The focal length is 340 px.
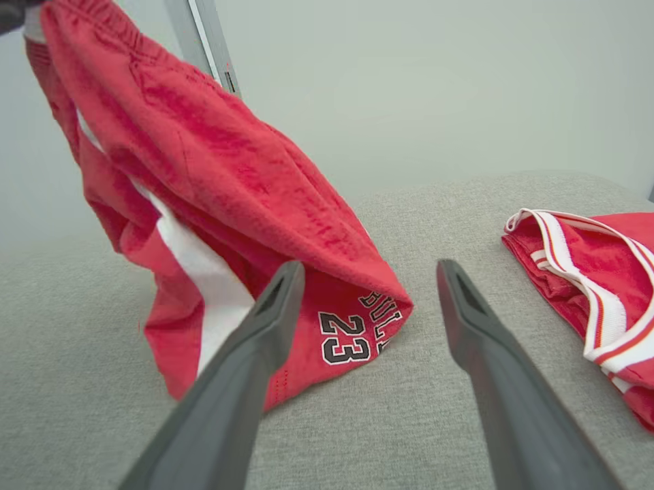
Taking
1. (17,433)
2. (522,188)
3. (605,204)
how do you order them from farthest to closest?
(522,188)
(605,204)
(17,433)

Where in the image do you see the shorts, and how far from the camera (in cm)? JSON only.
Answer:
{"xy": [227, 205], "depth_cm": 15.9}

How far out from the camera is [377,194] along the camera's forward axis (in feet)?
1.405

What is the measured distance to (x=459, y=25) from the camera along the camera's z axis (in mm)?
569

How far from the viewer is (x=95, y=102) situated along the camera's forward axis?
0.149 metres

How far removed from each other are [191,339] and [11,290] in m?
0.299

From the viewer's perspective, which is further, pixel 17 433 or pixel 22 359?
pixel 22 359

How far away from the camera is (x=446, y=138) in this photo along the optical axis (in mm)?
680

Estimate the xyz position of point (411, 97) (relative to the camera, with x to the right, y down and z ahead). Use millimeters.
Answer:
(163, -287, 638)

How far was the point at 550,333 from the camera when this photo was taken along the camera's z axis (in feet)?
0.672

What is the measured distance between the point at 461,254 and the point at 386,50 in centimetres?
47.6

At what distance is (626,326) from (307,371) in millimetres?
185

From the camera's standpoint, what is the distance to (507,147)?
68.8cm

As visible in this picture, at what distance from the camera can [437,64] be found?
60.4 cm

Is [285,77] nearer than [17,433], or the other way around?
[17,433]

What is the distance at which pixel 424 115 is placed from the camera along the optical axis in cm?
65.6

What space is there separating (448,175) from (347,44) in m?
0.336

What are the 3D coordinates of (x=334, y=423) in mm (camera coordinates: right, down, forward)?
(4, 99, 186)
